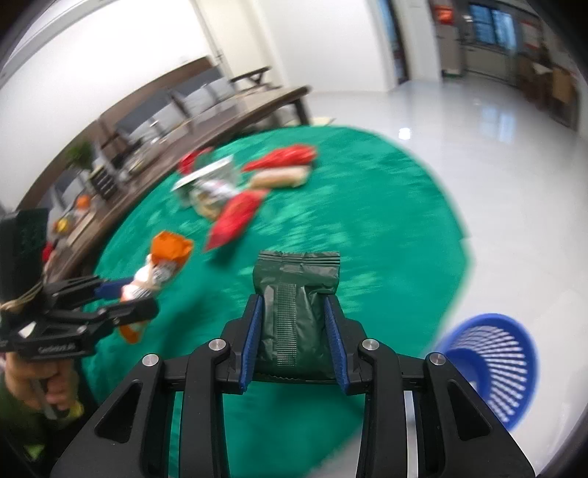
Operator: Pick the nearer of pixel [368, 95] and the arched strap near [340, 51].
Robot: can't see any arched strap
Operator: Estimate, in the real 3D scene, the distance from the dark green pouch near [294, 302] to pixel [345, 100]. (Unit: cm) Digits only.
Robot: 241.5
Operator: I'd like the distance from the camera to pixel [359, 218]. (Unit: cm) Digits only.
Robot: 23.5
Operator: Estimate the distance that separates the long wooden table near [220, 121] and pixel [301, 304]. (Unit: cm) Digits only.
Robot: 81.2
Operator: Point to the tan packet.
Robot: [282, 177]
